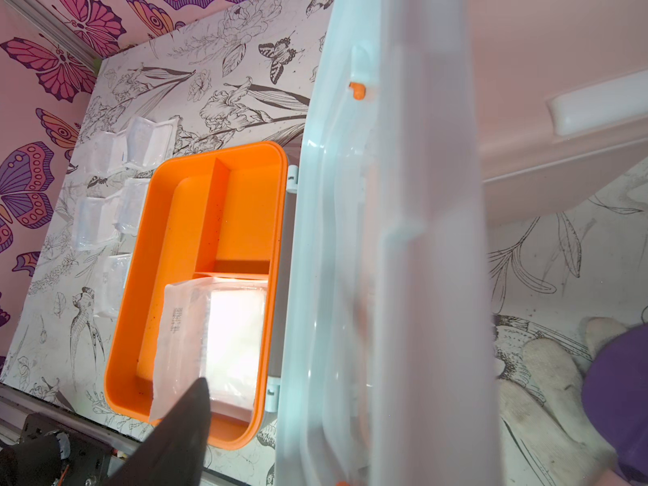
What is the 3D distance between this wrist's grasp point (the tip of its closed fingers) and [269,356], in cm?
10.4

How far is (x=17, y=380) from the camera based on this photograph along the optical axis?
442mm

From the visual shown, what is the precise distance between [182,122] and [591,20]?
1.716ft

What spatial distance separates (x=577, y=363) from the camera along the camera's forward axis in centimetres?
24.1

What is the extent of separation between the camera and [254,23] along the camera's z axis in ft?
1.583

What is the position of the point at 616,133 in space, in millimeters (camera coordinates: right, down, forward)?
(144, -51, 151)

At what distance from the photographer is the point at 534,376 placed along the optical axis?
0.806ft

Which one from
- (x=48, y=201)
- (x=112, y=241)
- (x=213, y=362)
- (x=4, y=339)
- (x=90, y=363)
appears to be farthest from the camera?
(x=48, y=201)

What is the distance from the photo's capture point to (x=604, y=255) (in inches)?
10.08

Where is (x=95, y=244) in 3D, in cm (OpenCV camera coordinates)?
(-41.5, 0.3, 45.7)

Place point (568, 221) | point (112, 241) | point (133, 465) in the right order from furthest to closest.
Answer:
point (112, 241) → point (568, 221) → point (133, 465)

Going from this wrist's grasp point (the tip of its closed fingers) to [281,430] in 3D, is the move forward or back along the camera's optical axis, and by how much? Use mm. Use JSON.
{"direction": "forward", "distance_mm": 71}

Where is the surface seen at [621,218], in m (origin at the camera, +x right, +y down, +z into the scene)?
(0.251, -0.020, 0.259)

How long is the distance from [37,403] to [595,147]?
73.4 centimetres

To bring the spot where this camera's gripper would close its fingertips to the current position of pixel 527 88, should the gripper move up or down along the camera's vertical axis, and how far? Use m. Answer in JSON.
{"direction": "up", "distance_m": 0.125}

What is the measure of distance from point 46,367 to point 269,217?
1.689 feet

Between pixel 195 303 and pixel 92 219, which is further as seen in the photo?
pixel 92 219

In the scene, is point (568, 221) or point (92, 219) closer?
point (568, 221)

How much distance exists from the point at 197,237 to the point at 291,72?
0.987ft

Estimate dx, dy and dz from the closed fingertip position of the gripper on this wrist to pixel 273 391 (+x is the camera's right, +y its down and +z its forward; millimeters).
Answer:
(-26, 47, 92)

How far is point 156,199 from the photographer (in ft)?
0.900

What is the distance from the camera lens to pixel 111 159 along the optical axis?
1.665ft

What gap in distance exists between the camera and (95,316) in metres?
0.421

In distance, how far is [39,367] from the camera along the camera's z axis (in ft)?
1.421

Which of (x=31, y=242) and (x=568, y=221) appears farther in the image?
(x=31, y=242)

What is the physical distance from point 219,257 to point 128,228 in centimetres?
29.5

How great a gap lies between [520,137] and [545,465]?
234 mm
